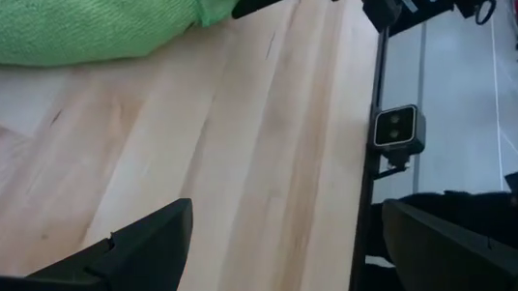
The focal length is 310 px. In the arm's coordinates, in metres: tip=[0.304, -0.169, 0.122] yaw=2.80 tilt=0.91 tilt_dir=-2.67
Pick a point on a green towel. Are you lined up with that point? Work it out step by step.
Green towel: at (23, 22)
Where the gripper would land if it went straight down: (154, 225)
Gap right in the picture ~ -0.083 m
Gap up in the picture ~ 0.086 m
Picture right, in the arm's axes = (cos(yaw), sin(yaw)) = (cos(2.80), sin(2.80)) = (-0.942, 0.335)
Picture up, in the arm's axes = (-sin(yaw), cos(yaw)) = (-0.335, -0.942)
Move = gap right * picture right + gap up * picture up = -0.083 * (-0.942, 0.335) + 0.086 * (-0.335, -0.942) = (0.049, -0.109) m
New position = tip + move = (0.304, -0.169) + (0.049, -0.109) = (0.353, -0.278) m
Length of the move = sqrt(0.049**2 + (-0.109)**2) = 0.120 m
Lined up (within 0.02 m)? 0.120 >= 0.02, so no
